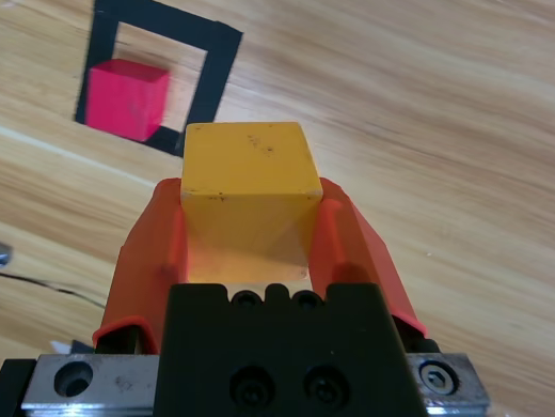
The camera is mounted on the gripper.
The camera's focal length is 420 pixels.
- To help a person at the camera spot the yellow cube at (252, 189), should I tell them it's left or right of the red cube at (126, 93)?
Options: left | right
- right
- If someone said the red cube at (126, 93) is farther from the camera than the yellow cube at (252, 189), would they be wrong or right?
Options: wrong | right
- right
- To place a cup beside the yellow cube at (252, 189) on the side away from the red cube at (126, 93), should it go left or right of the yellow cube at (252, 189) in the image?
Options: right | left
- right
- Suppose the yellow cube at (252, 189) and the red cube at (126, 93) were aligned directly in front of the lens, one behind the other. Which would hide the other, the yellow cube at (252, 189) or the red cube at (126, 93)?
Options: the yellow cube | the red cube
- the yellow cube
